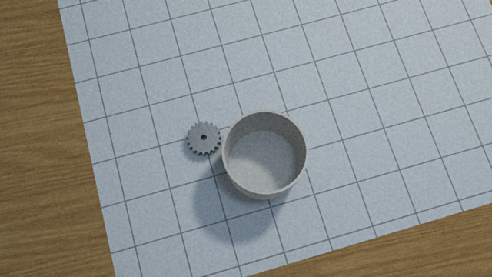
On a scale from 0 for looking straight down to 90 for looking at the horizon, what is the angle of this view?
Around 16 deg
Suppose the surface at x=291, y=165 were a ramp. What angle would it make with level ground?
Around 0 deg
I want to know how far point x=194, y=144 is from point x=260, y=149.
Around 6.6 centimetres
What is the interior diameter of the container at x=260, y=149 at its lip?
Around 7.3 centimetres
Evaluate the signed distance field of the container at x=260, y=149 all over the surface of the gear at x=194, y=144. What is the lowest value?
Around 1.0 centimetres
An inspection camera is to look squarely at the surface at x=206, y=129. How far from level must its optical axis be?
Around 90 deg
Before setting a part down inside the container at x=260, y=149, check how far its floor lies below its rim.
Around 5.0 centimetres
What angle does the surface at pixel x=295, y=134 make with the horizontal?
Around 87 deg
